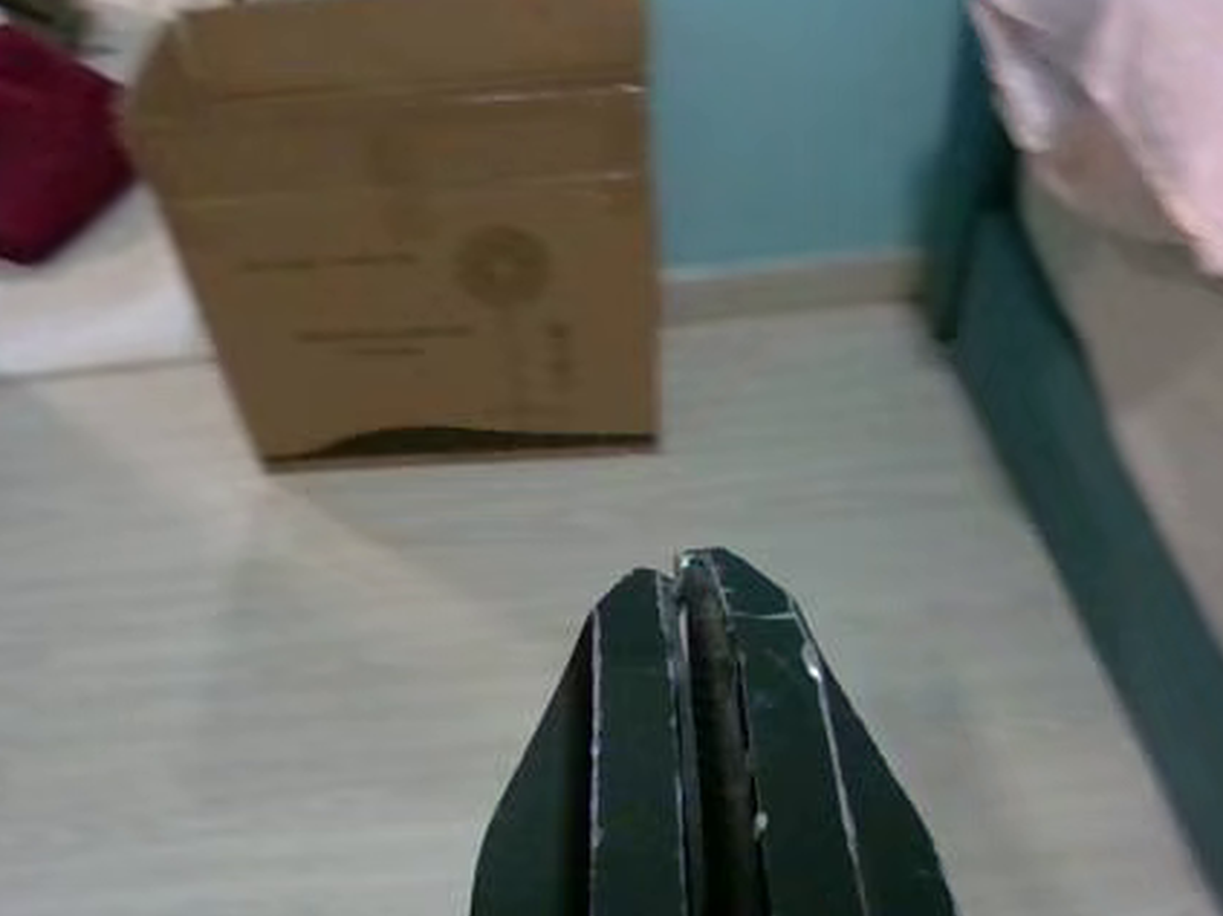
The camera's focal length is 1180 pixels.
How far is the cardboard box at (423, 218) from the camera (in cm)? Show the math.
True span ≈ 40.2 cm
Endpoints: (173, 229), (652, 209)
Span in the image = √((652 - 173)² + (229 - 209)²) = 479 px
Distance from the camera = focal length × true span / span in the image = 1180 × 40.2 / 479 = 99.0 cm
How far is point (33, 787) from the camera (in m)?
0.963
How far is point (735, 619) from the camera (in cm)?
8.7
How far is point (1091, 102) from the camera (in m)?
0.809
